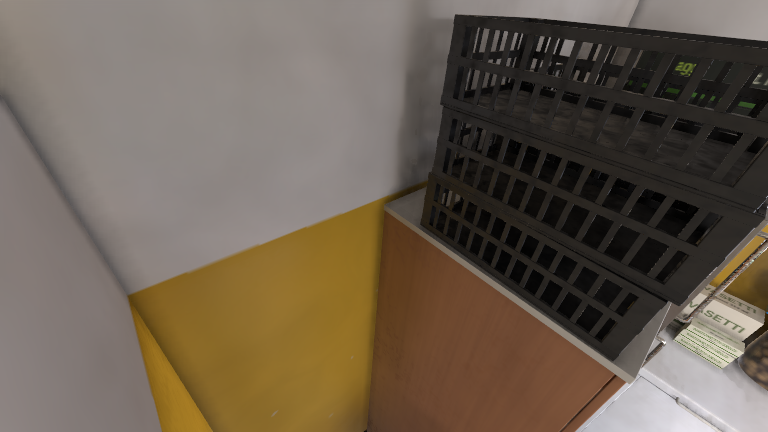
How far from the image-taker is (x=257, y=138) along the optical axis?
0.593m

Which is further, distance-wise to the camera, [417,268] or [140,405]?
[417,268]

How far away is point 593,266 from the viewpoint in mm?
531

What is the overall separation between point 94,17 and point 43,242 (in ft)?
0.947

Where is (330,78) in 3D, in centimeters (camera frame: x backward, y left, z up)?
(-63.3, 11.0, 28.2)

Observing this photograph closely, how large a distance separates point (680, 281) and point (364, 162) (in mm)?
648

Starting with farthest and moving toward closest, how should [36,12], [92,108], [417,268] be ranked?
1. [417,268]
2. [92,108]
3. [36,12]

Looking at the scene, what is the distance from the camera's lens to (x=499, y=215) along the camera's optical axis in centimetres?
64.6

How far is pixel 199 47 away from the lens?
467 mm

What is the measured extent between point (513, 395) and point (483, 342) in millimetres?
148

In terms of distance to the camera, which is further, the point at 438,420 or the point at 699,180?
the point at 438,420

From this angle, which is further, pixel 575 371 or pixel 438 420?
pixel 438 420

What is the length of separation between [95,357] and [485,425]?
39.23 inches

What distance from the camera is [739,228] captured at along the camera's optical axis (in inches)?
15.13

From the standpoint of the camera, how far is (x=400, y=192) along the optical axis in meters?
0.978

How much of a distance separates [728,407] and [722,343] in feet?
0.917

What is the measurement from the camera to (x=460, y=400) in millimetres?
990

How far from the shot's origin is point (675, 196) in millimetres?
420

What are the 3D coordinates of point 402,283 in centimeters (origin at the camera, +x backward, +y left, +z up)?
(-101.5, -6.1, -22.3)

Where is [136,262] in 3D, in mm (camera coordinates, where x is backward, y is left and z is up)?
(-556, 447, -84)

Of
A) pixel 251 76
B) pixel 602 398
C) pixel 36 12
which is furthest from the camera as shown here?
pixel 602 398

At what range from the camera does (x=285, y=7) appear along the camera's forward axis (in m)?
0.517

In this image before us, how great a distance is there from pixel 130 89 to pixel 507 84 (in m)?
0.779
